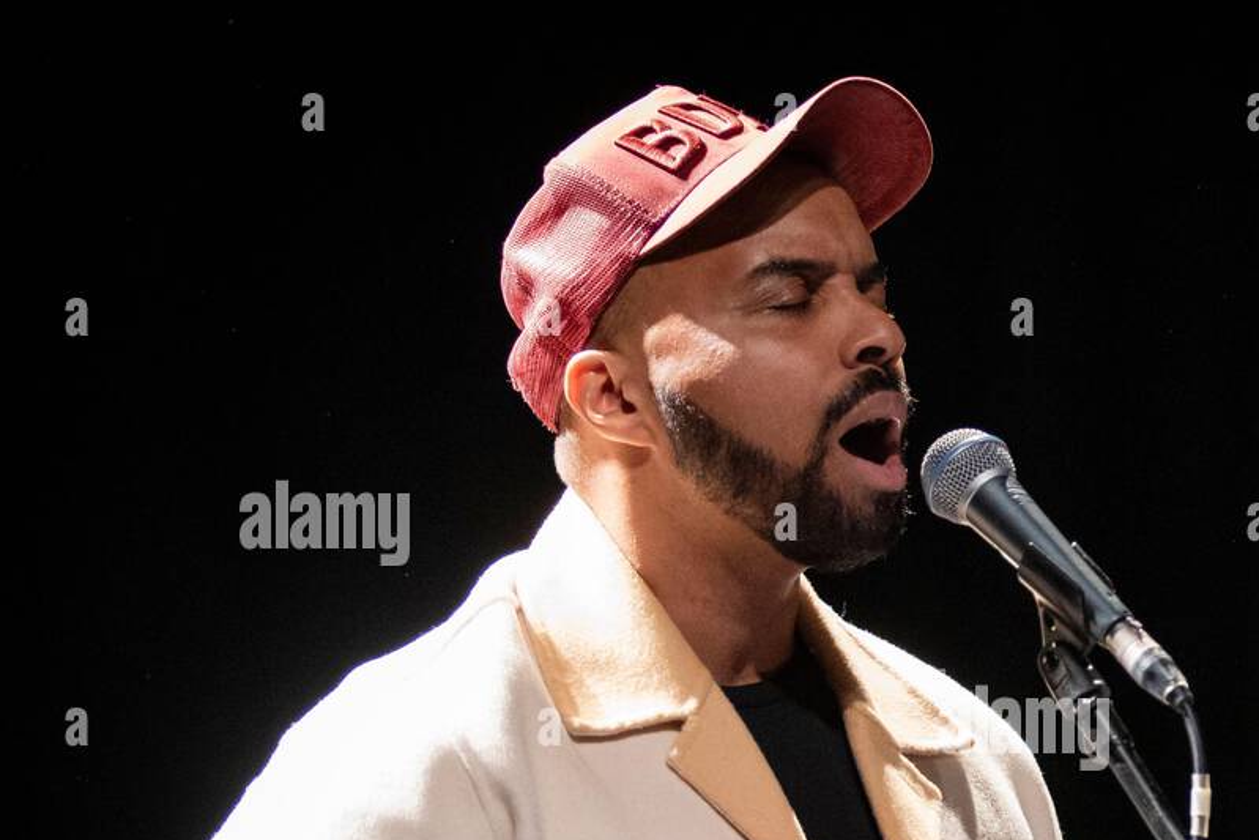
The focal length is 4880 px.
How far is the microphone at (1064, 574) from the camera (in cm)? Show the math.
Edges: (932, 442), (1189, 699)
True size across the line of sight ≈ 20.6 cm
Size in pixels = √((1189 - 932)² + (699 - 442)²) = 363 px
Depth = focal length × true size / size in pixels = 4880 × 20.6 / 363 = 276.9 cm
